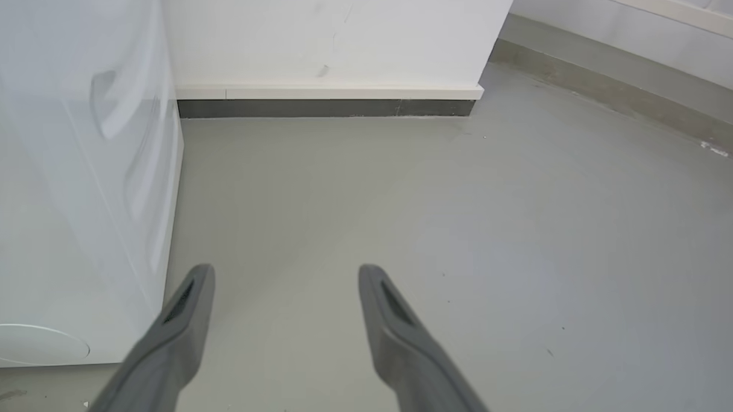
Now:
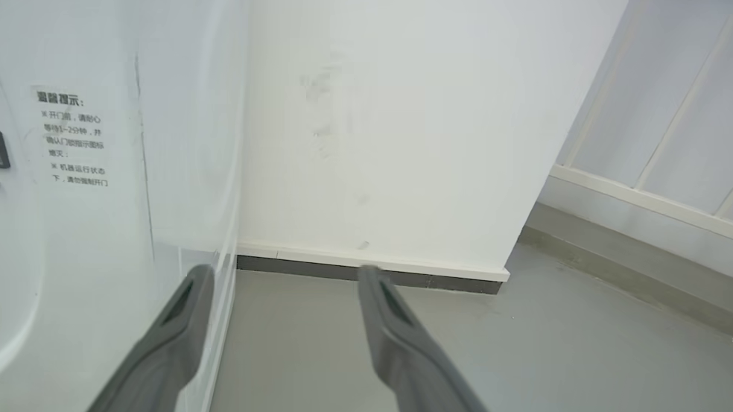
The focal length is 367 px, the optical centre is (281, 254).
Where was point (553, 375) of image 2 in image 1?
[522, 190]
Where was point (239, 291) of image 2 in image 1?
[188, 143]
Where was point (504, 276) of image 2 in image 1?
[478, 93]
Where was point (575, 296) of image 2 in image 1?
[550, 112]
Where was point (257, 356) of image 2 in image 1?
[216, 205]
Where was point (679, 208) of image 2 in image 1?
[667, 6]
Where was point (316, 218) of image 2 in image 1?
[263, 41]
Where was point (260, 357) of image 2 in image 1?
[219, 205]
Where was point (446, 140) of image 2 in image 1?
out of view
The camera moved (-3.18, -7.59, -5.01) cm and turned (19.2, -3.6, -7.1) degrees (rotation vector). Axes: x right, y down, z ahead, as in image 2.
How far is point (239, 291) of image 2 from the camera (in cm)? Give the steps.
In image 1: (188, 143)
Lens distortion: small
Corrected for the turn = (188, 143) rotated by (-19.2, 3.6, 7.1) degrees = (222, 261)
Parallax in y = 261 - 291 = -30 px
Pixels from centre = 261 - 254 = 7 px
Depth = (focal length · move down - pixels from centre · move ahead) / parallax = (367 · (-7.59) - 7 · (-5.01)) / (-30) = (-2785.53 - (-35.07)) / (-30) = -2750.46 / (-30) = 91.7 cm
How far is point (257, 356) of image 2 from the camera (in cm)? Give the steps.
In image 1: (216, 205)
Lens distortion: small
Corrected for the turn = (216, 205) rotated by (-19.2, 3.6, 7.1) degrees = (238, 323)
Parallax in y = 323 - 356 = -33 px
Pixels from centre = 323 - 254 = 69 px
Depth = (focal length · move down - pixels from centre · move ahead) / parallax = (367 · (-7.59) - 69 · (-5.01)) / (-33) = (-2785.53 - (-345.69)) / (-33) = -2439.84 / (-33) = 73.9 cm
